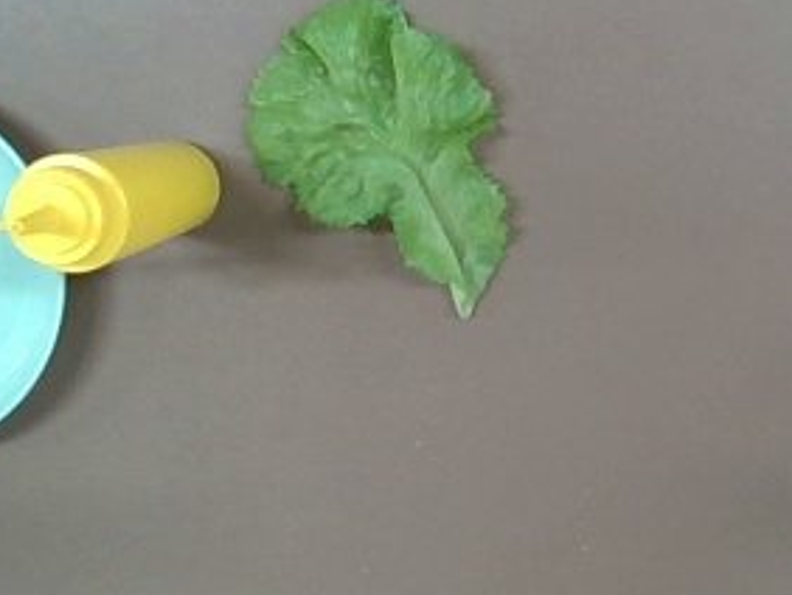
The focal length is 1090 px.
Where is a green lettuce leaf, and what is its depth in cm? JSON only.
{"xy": [372, 110], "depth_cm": 54.9}
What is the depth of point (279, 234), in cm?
57.0
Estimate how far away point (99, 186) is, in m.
0.423
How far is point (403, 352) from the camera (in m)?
0.579
